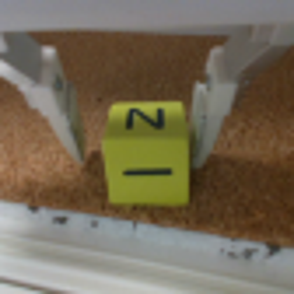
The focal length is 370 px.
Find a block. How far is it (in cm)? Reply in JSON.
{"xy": [145, 145], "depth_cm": 14.8}
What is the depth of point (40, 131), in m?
0.221
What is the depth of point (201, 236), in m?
0.152
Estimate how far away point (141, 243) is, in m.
0.156
